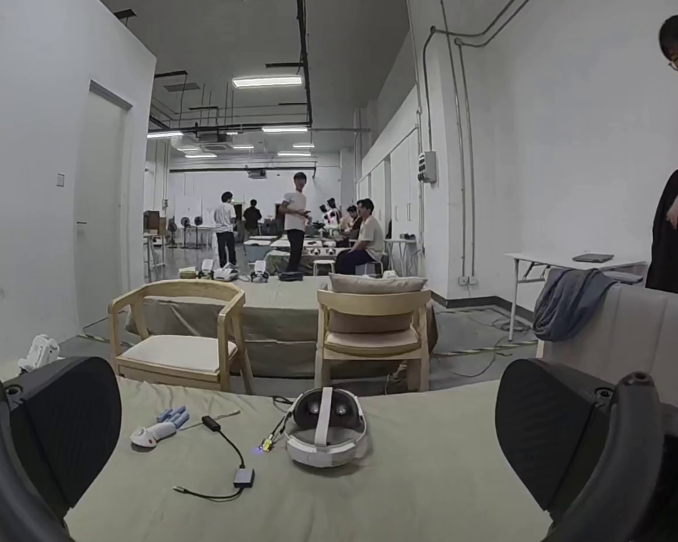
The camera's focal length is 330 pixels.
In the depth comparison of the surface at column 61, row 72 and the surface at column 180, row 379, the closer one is the surface at column 180, row 379.
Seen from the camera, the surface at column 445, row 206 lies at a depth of 3.76 m.
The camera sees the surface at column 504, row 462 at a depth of 0.66 m.
